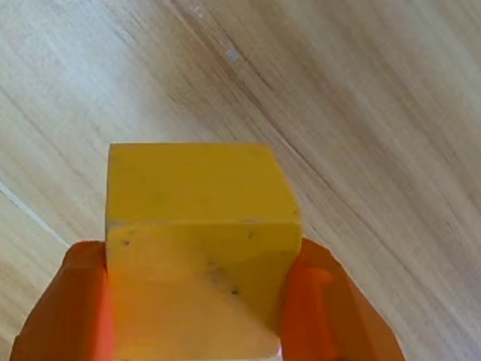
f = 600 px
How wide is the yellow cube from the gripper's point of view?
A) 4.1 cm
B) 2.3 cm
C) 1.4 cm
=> A)
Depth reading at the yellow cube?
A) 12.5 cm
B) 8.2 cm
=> A)
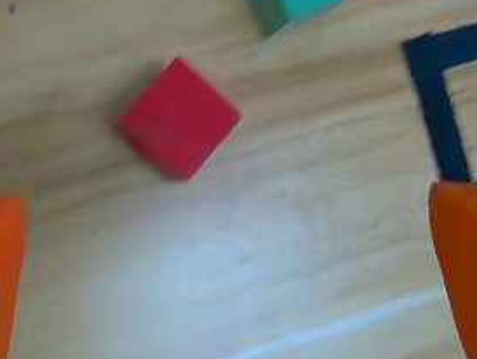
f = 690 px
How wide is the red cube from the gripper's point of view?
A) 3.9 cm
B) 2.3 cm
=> A)
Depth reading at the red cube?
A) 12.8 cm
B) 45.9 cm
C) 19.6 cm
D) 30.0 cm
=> D)
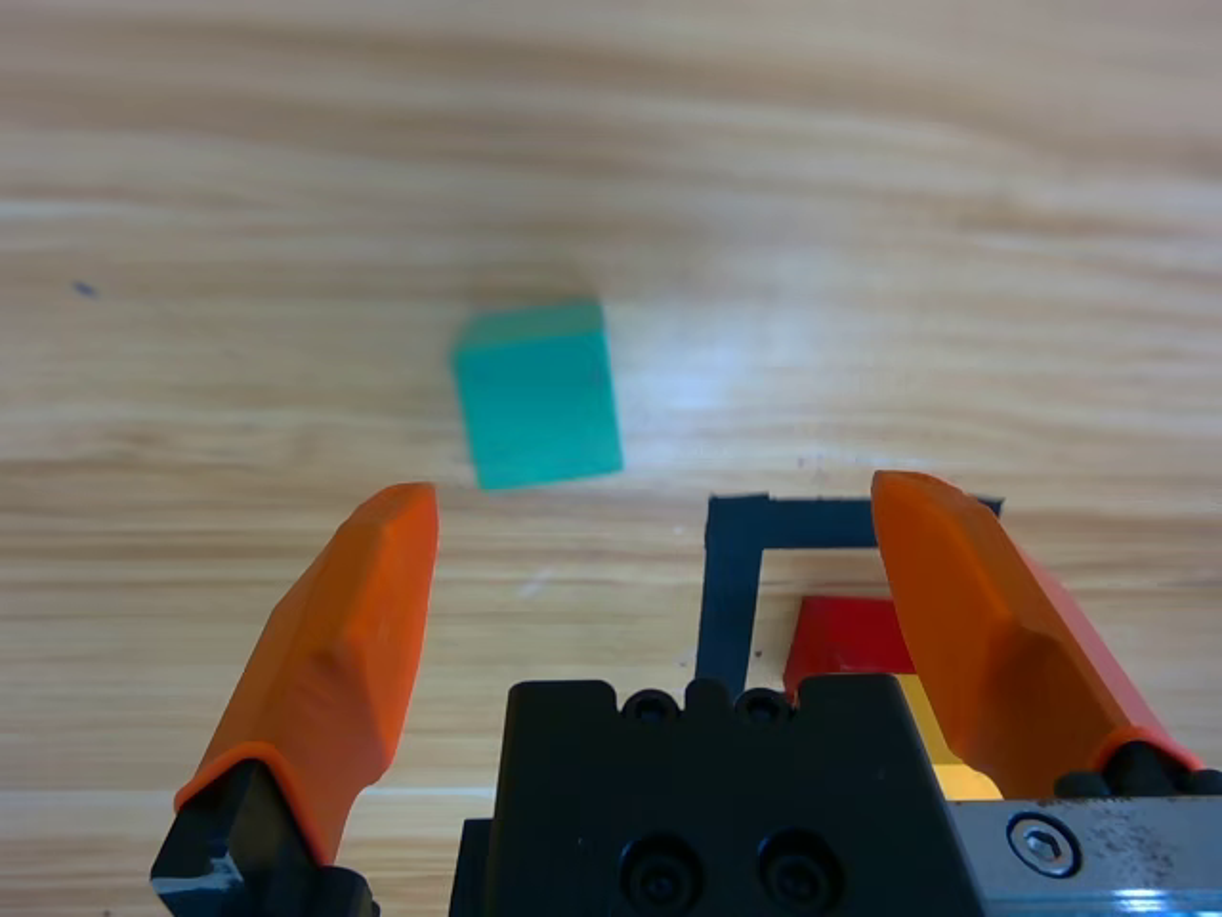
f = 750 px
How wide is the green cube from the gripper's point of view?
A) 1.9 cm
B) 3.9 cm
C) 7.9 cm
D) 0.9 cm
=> B)
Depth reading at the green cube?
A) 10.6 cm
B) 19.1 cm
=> B)
